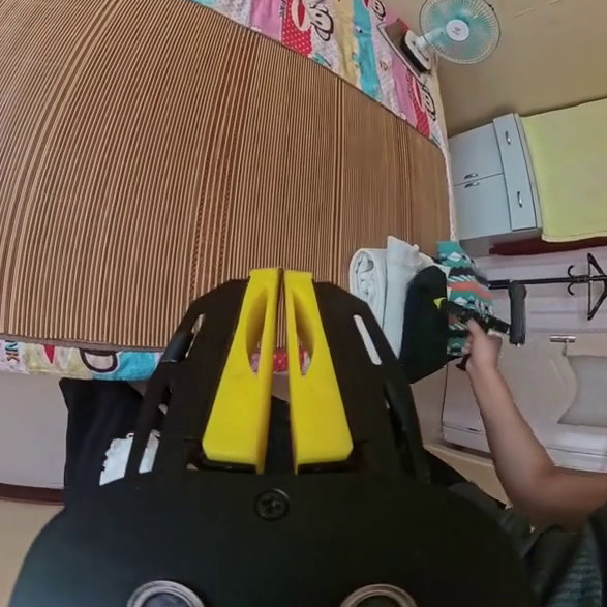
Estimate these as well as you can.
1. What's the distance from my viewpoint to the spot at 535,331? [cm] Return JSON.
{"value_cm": 194.5}
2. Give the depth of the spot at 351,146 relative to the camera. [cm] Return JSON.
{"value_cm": 71.8}
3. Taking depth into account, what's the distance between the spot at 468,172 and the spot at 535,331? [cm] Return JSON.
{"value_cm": 138.0}
